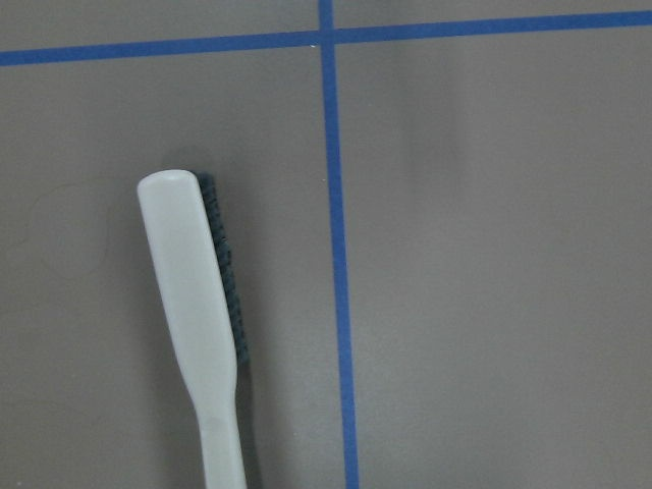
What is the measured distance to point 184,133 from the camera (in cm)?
33.8

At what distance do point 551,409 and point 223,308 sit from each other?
0.251 meters

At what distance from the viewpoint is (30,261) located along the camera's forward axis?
0.348m

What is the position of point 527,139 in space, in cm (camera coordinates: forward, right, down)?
(33.4, 14.2, -7.4)

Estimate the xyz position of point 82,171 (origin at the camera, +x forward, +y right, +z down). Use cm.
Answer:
(34.1, -17.8, -5.2)

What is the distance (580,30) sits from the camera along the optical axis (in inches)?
12.86

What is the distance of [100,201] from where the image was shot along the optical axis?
343 mm

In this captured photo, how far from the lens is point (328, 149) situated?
33.7 centimetres

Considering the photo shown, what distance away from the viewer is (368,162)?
0.337 metres

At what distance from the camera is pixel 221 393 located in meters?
0.300

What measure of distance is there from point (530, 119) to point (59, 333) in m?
0.378

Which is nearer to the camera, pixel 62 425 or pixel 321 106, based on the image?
pixel 321 106

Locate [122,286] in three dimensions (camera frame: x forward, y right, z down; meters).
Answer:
(0.348, -0.151, 0.032)

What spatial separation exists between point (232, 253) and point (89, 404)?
0.161m

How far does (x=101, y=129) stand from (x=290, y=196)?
0.473 ft

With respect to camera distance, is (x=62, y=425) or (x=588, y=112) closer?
(x=588, y=112)

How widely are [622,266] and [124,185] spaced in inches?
14.38

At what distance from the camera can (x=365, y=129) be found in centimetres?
33.5

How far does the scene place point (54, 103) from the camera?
33.8 centimetres

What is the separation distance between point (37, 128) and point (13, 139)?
19 mm
